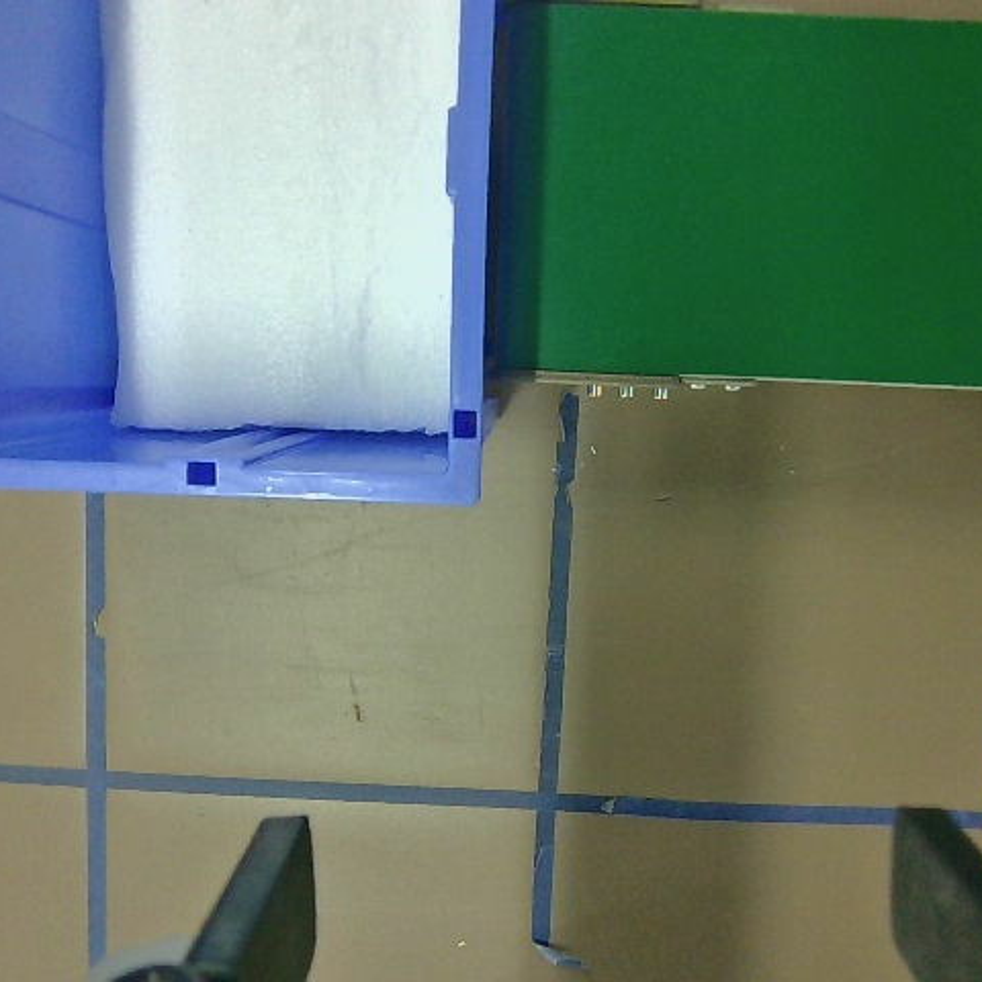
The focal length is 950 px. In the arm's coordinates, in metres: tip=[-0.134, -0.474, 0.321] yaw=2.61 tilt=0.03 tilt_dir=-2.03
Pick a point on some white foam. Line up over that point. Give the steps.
White foam: at (281, 209)
Going straight down, the gripper lands at: (552, 554)
Gap right in the image ≈ -0.122 m
Gap up in the image ≈ 0.167 m
Image right, in the arm's axes = (cos(yaw), sin(yaw)) = (cos(2.61), sin(2.61)) = (-0.862, 0.507)
Image up, in the arm's axes = (-sin(yaw), cos(yaw)) = (-0.507, -0.862)
Move = gap right × image right + gap up × image up = -0.122 × (-0.862, 0.507) + 0.167 × (-0.507, -0.862) = (0.020, -0.206) m
New position = tip + move = (-0.134, -0.474) + (0.020, -0.206) = (-0.114, -0.680) m
Length of the move = √(0.020² + (-0.206)²) = 0.207 m
Already lined up (within 0.02 m)? 0.207 ≥ 0.02, so no
